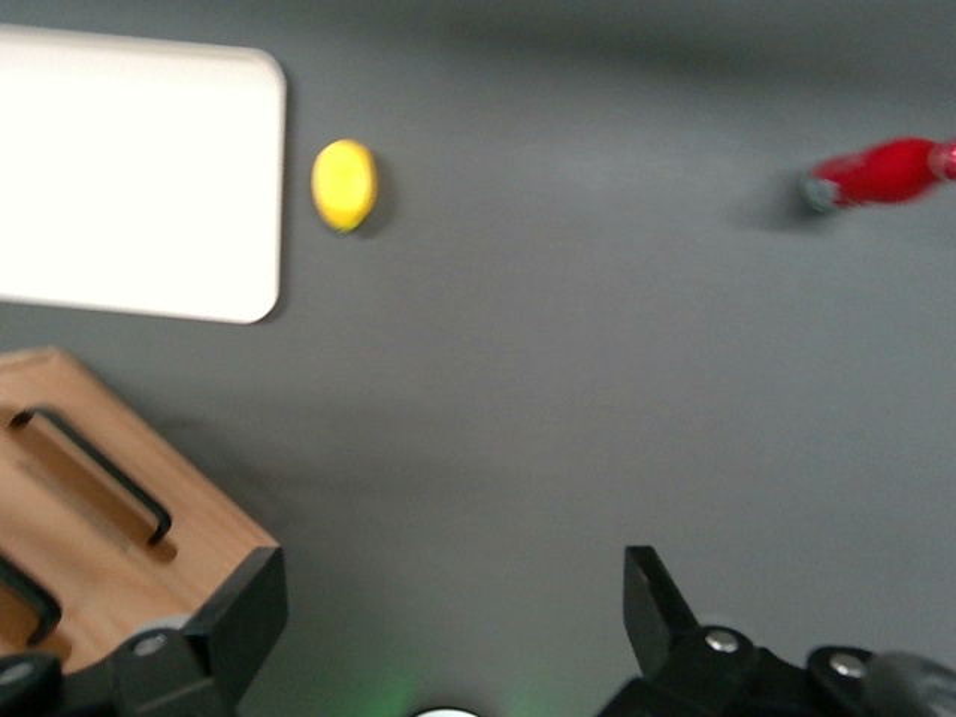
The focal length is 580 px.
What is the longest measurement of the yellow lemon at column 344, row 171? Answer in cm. about 8.6 cm
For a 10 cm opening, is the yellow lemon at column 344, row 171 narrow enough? yep
